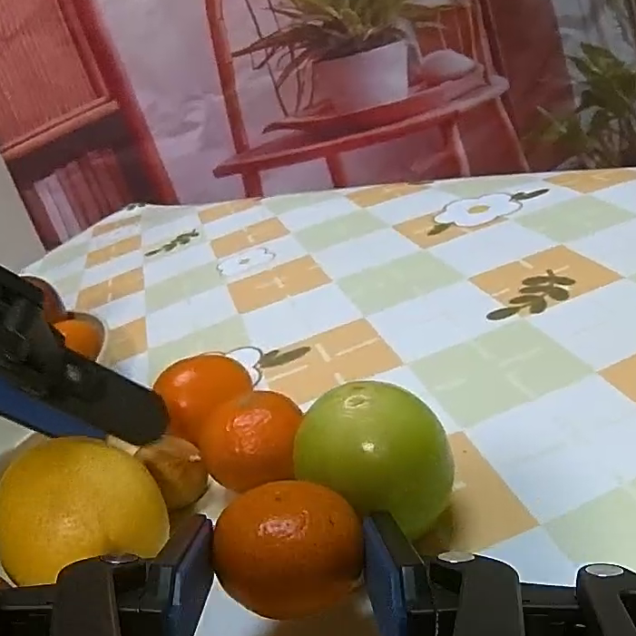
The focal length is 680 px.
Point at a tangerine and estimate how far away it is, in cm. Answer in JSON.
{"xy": [288, 549], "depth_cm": 13.3}
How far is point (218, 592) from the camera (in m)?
0.200
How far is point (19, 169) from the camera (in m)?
0.888
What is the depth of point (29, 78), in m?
0.833
